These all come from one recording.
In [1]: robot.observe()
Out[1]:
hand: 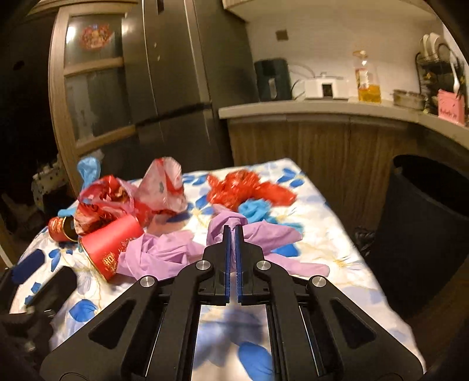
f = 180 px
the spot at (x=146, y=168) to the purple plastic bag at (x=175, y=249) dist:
1.307 m.
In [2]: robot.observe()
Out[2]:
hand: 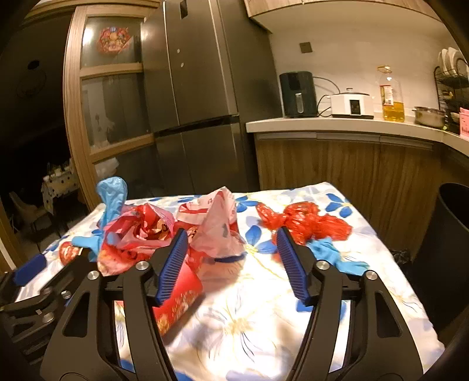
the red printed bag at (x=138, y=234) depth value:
0.172 m.
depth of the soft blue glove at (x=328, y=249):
0.176 m.
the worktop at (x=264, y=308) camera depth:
0.150 m.
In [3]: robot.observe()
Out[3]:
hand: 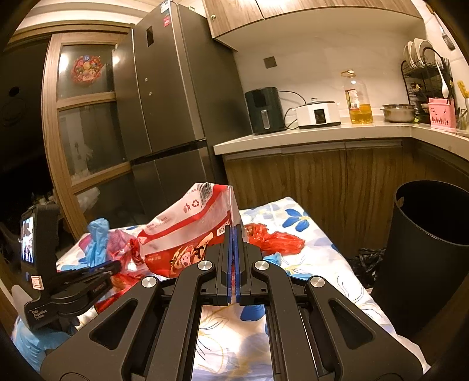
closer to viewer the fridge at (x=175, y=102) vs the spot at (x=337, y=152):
The spot at (x=337, y=152).
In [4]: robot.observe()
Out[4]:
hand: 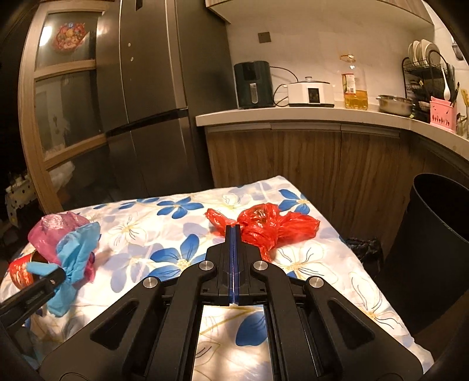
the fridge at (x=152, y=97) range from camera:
0.680 m.
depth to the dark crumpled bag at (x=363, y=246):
0.565 m.
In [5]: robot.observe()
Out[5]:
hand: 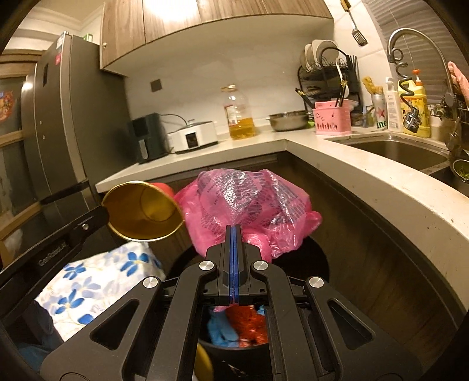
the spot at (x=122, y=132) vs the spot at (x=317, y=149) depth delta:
0.676 m.
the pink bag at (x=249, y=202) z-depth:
0.134 m.
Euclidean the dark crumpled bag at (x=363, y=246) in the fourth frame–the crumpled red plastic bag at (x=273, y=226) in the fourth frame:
0.653 m.
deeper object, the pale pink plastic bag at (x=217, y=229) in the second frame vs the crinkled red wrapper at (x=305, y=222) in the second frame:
The crinkled red wrapper.
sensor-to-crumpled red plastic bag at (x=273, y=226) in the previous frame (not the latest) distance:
0.200 m.
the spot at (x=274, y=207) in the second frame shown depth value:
0.372 m.
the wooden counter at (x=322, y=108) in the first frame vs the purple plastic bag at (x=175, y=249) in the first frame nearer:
The purple plastic bag.
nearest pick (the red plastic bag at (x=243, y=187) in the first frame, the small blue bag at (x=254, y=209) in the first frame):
The small blue bag.
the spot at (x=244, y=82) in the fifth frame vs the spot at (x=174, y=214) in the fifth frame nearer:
The spot at (x=174, y=214) in the fifth frame.
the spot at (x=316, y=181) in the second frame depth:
0.769 m.
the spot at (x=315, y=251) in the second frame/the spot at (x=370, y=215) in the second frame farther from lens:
The spot at (x=370, y=215) in the second frame.
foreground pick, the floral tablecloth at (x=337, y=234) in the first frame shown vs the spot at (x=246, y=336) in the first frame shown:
The spot at (x=246, y=336) in the first frame shown.
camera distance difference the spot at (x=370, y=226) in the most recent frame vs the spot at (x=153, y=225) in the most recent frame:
0.070 m.
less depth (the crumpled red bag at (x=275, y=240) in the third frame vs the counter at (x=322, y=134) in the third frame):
The crumpled red bag.
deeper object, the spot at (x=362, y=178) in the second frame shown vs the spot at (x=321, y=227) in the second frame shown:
The spot at (x=362, y=178) in the second frame shown.
